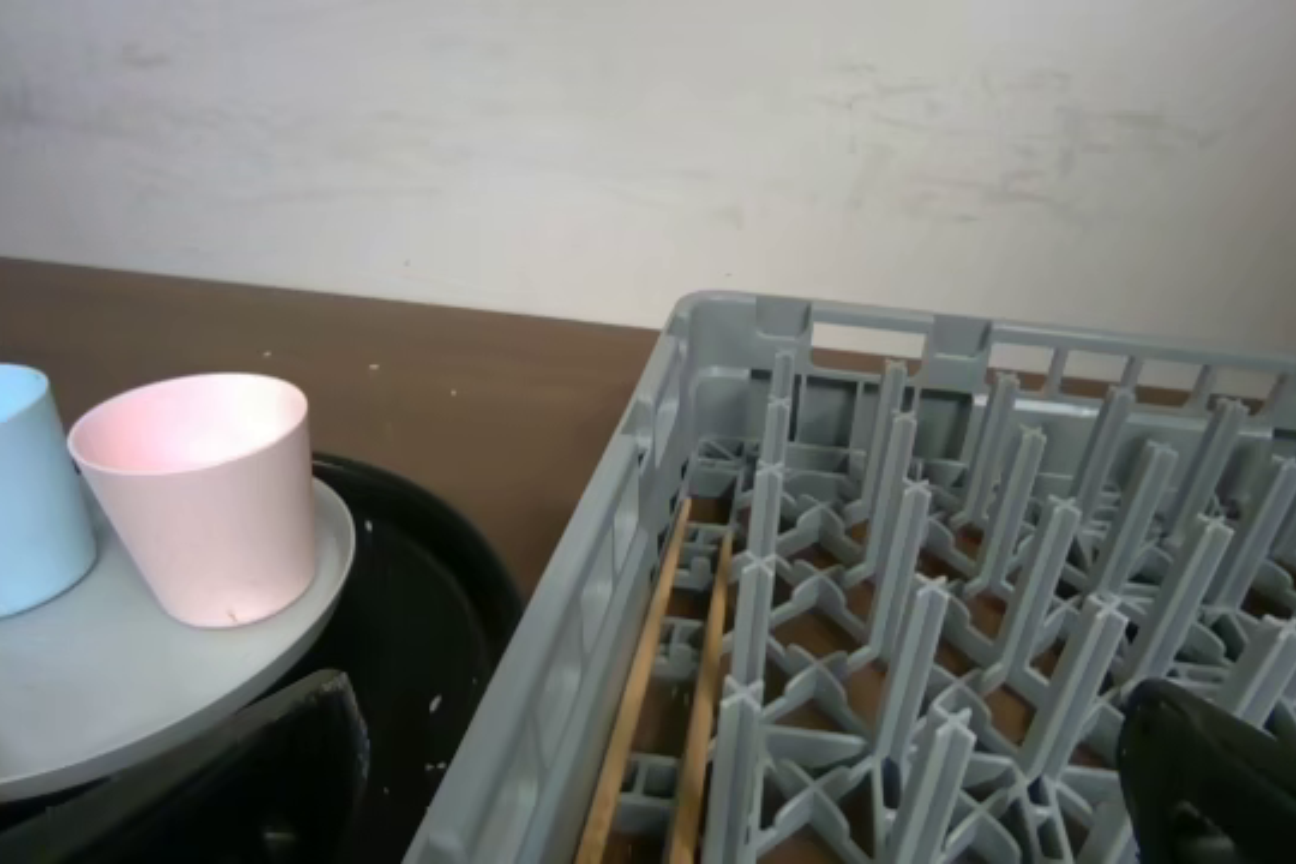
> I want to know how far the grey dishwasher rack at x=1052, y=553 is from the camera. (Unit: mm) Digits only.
290
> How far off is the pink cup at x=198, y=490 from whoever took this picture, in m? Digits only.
0.269
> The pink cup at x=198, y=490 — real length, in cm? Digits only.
10.1
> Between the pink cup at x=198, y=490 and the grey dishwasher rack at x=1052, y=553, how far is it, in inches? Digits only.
12.1
